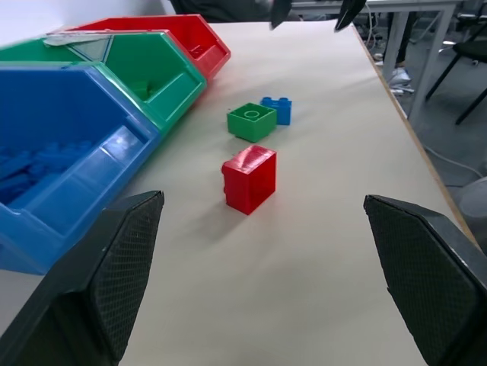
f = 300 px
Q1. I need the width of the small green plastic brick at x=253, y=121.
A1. Something like 4.4 centimetres.

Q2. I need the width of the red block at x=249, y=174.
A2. 3.5 centimetres, roughly.

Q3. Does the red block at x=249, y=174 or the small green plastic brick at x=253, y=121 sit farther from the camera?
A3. The small green plastic brick is the more distant one.

